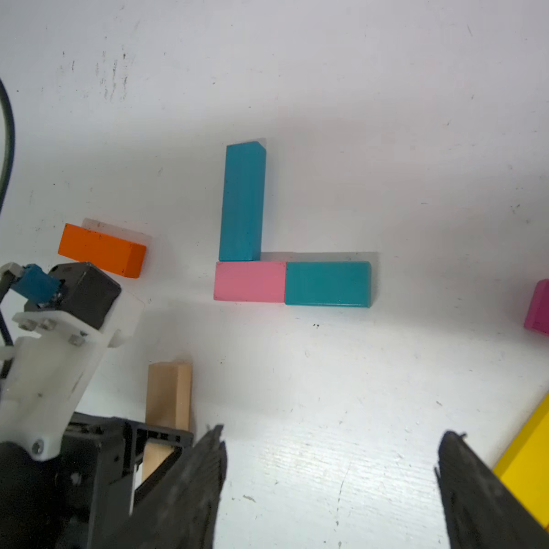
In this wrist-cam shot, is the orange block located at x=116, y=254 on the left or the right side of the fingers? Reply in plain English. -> Looks like left.
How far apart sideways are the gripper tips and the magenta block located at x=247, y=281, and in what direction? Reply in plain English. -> From here, 61 mm left.
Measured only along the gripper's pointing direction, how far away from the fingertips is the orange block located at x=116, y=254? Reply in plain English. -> Estimated 182 mm.
